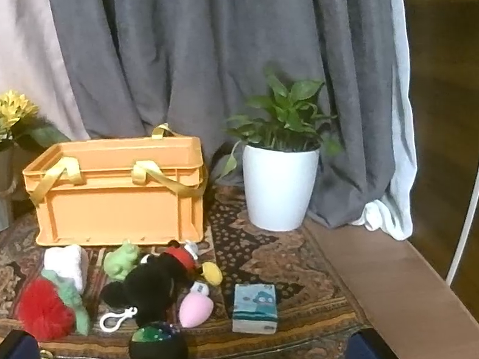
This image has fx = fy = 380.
Q: How about the white ribbed plant pot at (279, 181), does it exceed 8.4 centimeters across?
A: yes
Q: Which of the white ribbed plant pot at (279, 181) and the red fuzzy plush at (46, 319) is at the greater distance from the camera? Tell me briefly.
A: That's the white ribbed plant pot.
Q: What's the camera depth reading for the black mouse plush at (151, 288)? Tell me briefly.
A: Roughly 46.5 centimeters from the viewpoint.
